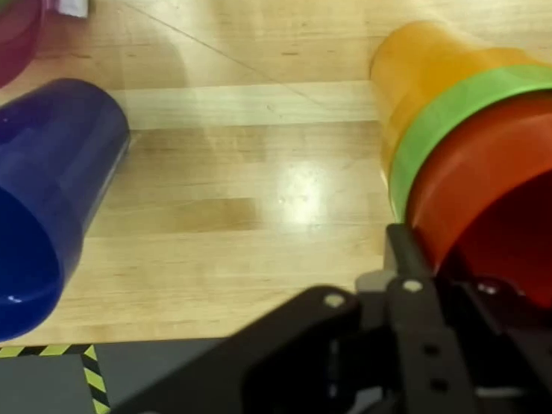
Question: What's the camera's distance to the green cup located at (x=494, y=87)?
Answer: 6.5 inches

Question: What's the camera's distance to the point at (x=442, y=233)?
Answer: 5.7 inches

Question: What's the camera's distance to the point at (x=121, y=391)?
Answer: 67.6 inches

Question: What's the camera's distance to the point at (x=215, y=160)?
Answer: 14.3 inches

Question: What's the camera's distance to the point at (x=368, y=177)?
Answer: 14.3 inches

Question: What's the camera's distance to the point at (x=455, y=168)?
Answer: 6.1 inches

